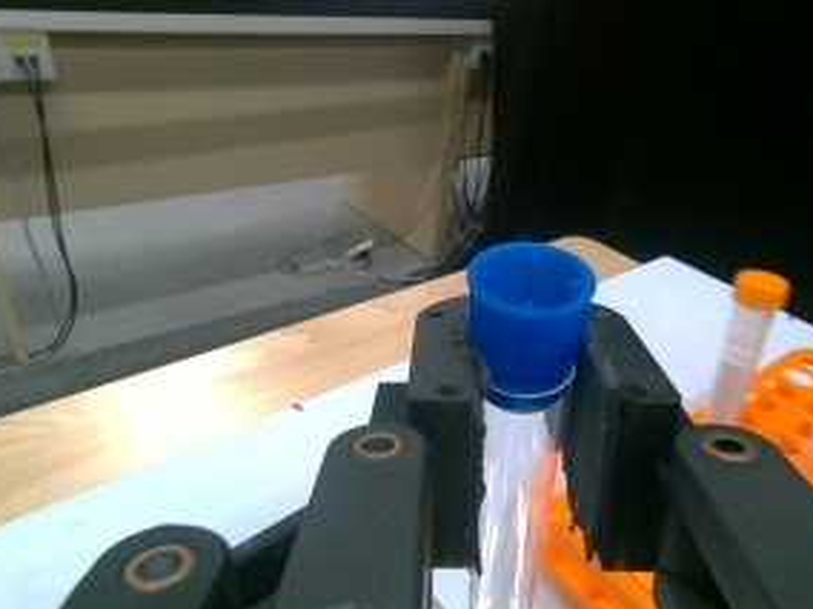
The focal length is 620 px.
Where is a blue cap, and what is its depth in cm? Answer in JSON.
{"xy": [531, 278], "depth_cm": 8.7}
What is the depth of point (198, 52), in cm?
129.1
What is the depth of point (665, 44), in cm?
119.3
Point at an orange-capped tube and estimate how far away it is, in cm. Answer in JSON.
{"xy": [762, 287], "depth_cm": 26.6}
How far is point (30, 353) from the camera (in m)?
1.41
